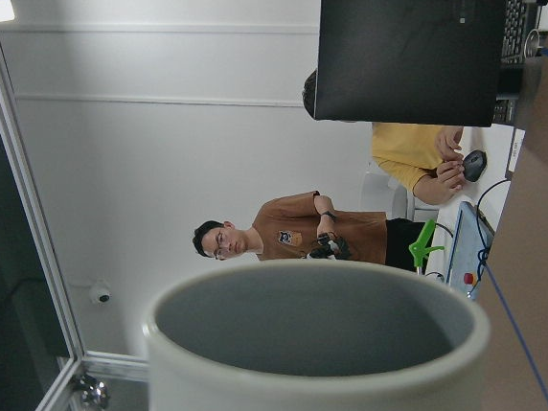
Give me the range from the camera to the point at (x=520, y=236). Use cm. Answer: 73.3 cm
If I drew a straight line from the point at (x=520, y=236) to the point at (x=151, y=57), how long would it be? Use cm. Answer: 243.1 cm
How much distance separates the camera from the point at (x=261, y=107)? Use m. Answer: 2.734 m
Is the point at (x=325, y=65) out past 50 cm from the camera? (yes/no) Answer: Yes
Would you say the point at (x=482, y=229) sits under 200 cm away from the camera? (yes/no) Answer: Yes
